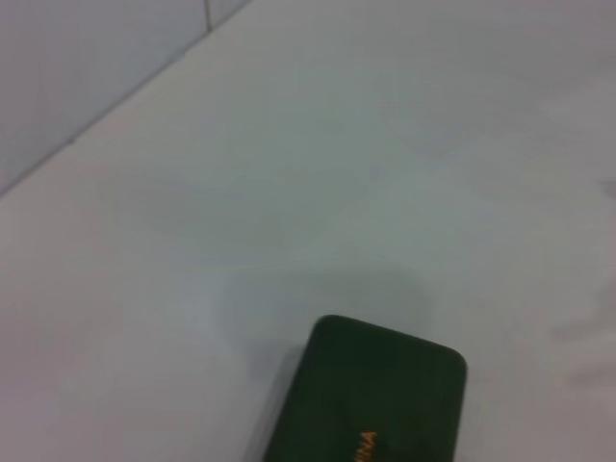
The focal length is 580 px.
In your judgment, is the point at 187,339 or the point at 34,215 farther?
the point at 34,215

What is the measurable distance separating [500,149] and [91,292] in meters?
0.247

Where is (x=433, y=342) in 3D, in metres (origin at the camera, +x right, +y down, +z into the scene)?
(0.061, 0.050, 0.271)

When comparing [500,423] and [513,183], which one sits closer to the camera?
[500,423]

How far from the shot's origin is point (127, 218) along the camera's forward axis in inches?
12.39

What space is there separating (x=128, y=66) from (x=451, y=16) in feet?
0.820

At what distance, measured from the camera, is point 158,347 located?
26.6 centimetres

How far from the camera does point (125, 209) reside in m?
0.319

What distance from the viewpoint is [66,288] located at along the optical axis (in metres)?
0.286

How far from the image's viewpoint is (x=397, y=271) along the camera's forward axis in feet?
0.976

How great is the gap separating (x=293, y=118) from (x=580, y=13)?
266mm

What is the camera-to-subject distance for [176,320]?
275mm

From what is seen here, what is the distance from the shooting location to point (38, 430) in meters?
0.243

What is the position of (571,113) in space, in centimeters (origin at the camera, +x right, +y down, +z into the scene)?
(17.5, -7.8, 38.4)

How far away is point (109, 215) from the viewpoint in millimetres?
316

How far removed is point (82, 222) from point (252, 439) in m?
0.150

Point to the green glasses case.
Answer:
[385, 385]

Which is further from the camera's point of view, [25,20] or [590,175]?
[590,175]
